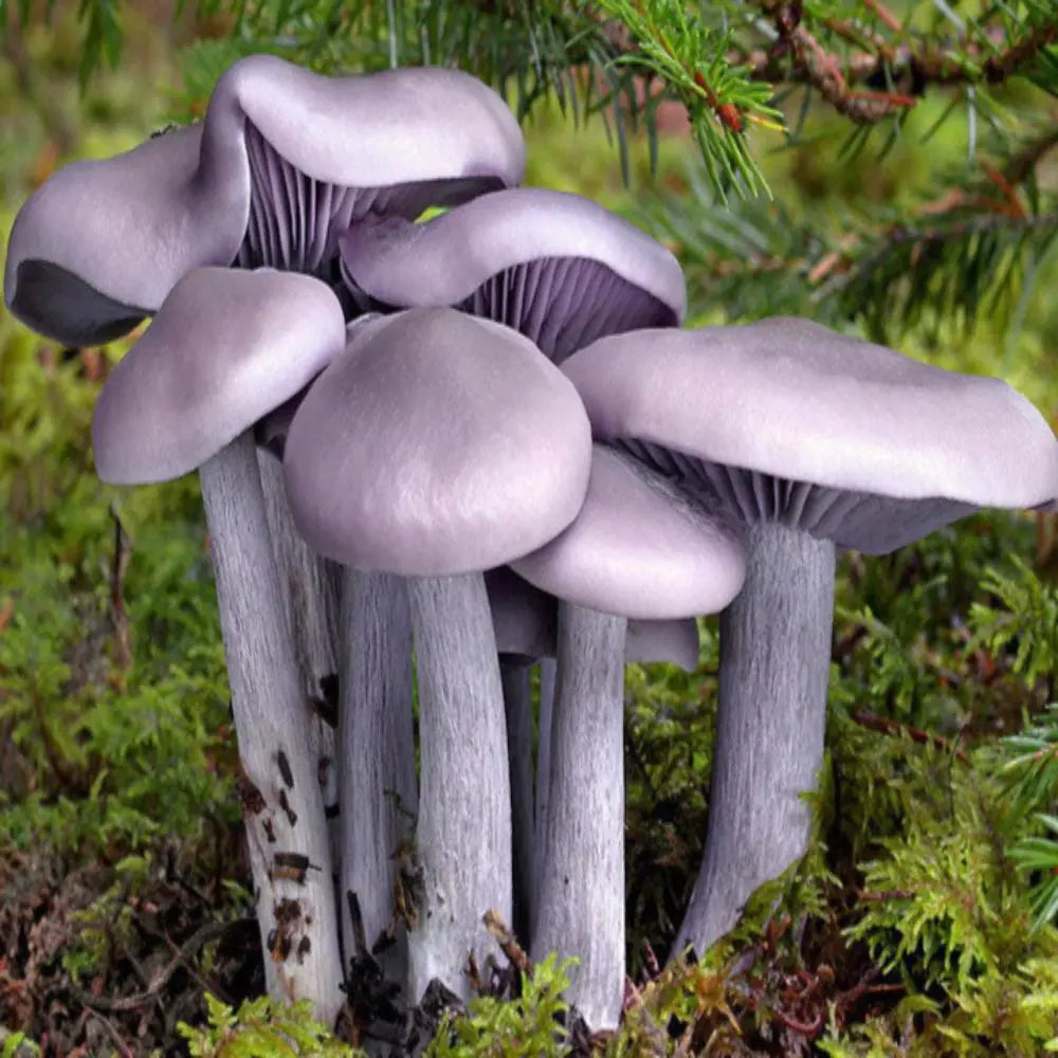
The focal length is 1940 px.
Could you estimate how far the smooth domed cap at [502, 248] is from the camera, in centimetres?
25.1 cm
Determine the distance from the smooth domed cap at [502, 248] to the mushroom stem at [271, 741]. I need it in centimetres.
7.8 cm
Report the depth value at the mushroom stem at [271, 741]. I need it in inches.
10.8 in
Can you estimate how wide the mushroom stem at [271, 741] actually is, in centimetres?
1.0 cm
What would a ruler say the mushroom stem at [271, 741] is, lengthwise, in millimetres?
83 mm
